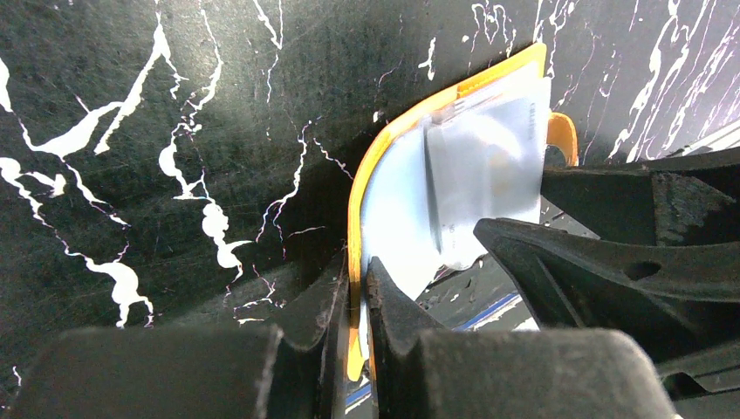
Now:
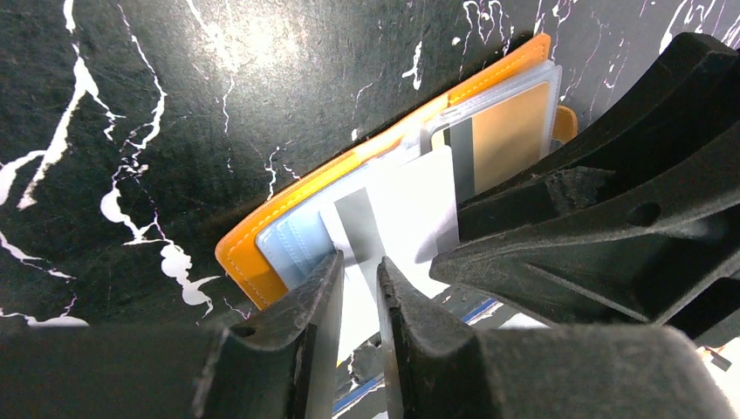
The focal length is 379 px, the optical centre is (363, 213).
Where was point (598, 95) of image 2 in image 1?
[594, 102]
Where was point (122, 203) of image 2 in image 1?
[177, 159]
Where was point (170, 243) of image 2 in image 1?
[212, 202]
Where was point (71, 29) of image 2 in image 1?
[156, 0]
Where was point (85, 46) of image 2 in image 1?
[165, 15]
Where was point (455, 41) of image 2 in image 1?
[465, 39]
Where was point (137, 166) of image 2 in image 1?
[193, 125]
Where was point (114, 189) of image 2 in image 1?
[172, 144]
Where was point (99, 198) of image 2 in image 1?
[159, 151]
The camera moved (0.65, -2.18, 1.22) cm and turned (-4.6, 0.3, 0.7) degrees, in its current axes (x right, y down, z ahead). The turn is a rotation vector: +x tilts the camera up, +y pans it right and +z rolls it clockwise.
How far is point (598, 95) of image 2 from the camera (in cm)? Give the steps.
Match in image 1: (594, 102)
Lens distortion: small
Without the rotation = (594, 102) rotated by (4.6, -0.3, -0.7) degrees = (596, 66)
Shift in y = 66 − 95 = -29 px
Pixels from centre = 66 − 213 = -147 px
Depth = (focal length × move down − pixels from centre × move ahead) / shift = (379 × (-2.18) − (-147) × 1.22) / (-29) = (-826.22 − (-179.34)) / (-29) = -646.88 / (-29) = 22.3 cm
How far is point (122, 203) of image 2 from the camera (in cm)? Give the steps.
Match in image 1: (177, 159)
Lens distortion: small
Without the rotation = (177, 159) rotated by (4.6, -0.3, -0.7) degrees = (171, 130)
Shift in y = 130 − 203 = -73 px
Pixels from centre = 130 − 213 = -83 px
Depth = (focal length × move down − pixels from centre × move ahead) / shift = (379 × (-2.18) − (-83) × 1.22) / (-73) = (-826.22 − (-101.26)) / (-73) = -724.96 / (-73) = 9.9 cm
